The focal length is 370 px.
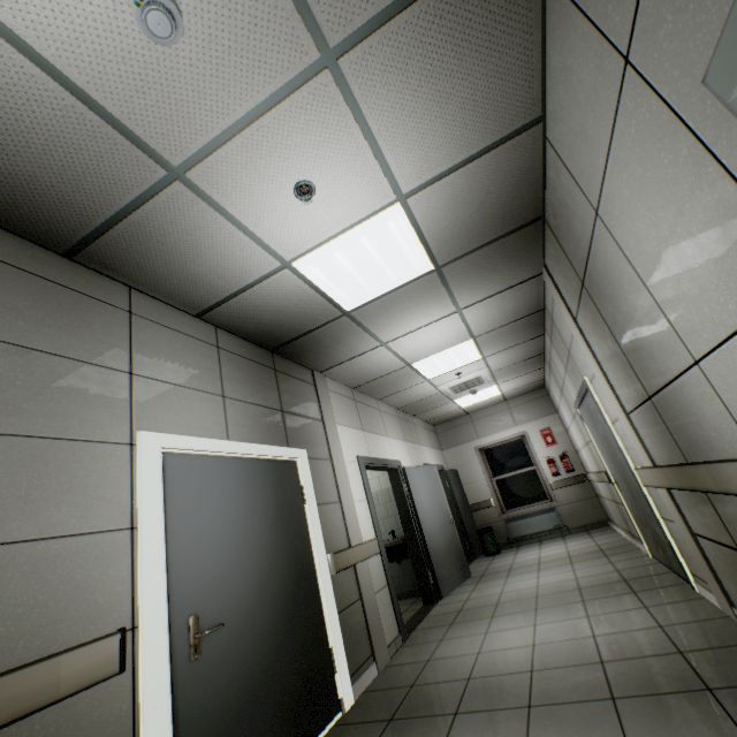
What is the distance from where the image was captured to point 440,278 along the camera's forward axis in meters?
3.65

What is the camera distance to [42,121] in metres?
1.67

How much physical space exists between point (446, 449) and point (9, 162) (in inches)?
375

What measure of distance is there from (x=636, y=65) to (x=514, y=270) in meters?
2.56

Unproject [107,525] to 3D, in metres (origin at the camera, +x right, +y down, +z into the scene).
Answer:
(-1.40, 0.84, 1.98)

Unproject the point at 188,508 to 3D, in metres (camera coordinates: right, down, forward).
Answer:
(-1.19, 0.92, 2.43)

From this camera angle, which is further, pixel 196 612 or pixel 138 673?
pixel 196 612

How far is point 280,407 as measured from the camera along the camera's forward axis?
3.87 metres

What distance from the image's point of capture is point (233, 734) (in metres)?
2.13

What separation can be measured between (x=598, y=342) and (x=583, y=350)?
1.76 feet

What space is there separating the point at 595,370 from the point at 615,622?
2238 millimetres

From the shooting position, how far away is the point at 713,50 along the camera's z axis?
1.02 meters

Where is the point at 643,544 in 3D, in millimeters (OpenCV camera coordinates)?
(3709, 2372, 4977)

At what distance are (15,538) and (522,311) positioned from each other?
16.5 ft

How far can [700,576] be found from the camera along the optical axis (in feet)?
10.4

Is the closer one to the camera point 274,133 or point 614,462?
point 274,133

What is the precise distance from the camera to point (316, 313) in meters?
3.64

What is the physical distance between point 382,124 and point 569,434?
8230mm

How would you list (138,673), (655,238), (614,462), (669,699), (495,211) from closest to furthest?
(655,238) < (138,673) < (669,699) < (495,211) < (614,462)

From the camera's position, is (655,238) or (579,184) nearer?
(655,238)

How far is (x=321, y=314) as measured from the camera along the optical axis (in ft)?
12.1

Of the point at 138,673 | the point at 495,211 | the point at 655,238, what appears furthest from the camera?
the point at 495,211

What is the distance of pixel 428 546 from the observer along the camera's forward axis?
5.91 metres
